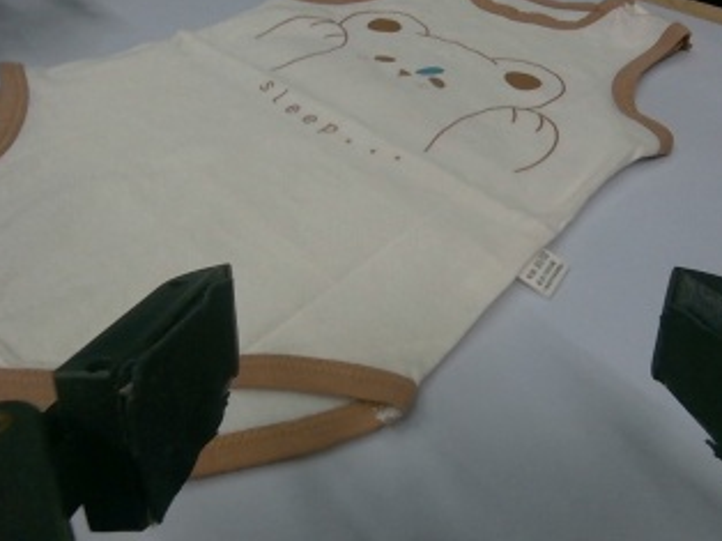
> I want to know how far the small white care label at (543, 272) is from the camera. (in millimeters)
About 181 mm
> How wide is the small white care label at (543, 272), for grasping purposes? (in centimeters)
About 1.3 cm
